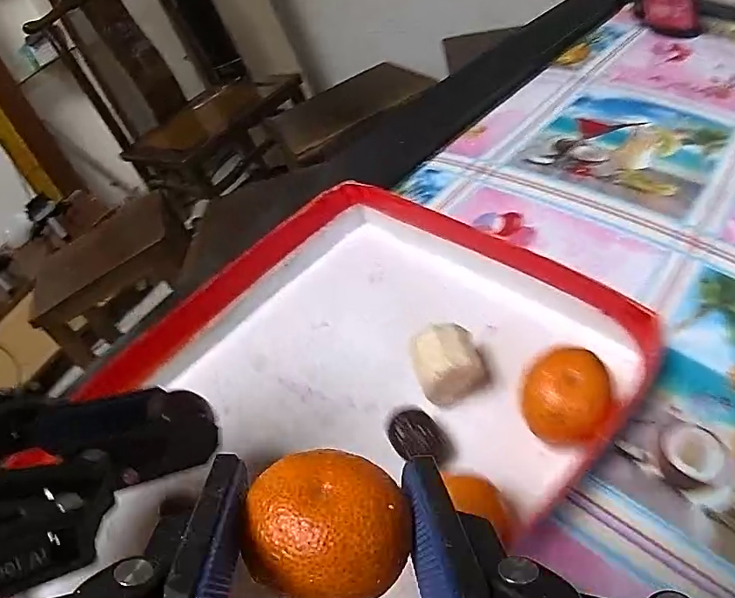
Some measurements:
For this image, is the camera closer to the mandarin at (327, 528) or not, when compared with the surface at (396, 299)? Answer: Yes.
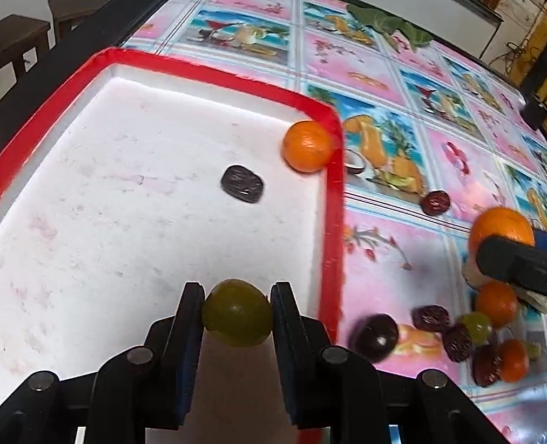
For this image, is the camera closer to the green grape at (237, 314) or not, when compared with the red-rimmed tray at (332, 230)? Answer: Yes.
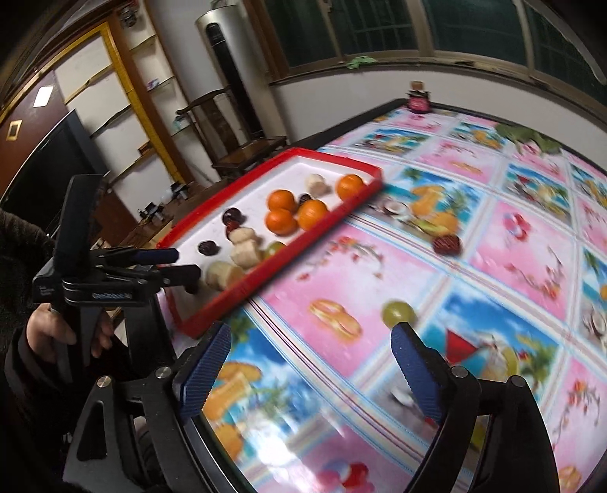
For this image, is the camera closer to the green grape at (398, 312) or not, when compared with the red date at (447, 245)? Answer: Yes.
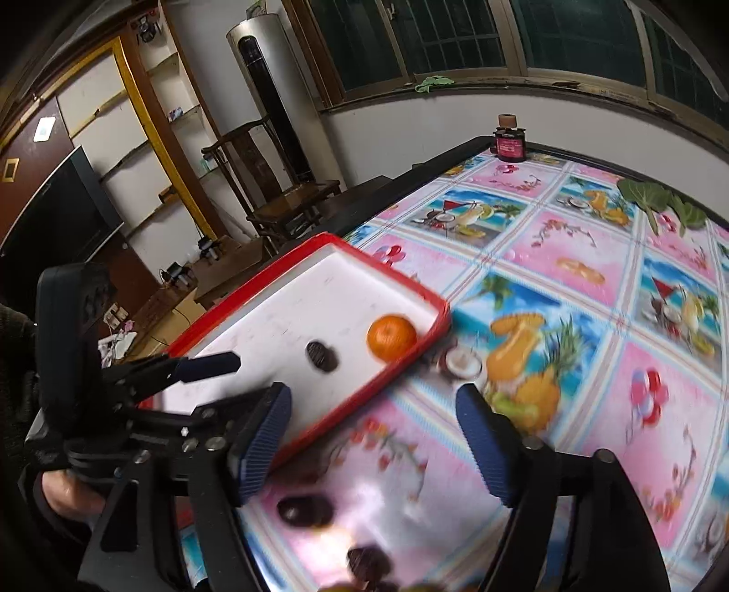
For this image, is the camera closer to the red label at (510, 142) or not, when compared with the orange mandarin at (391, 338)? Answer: No.
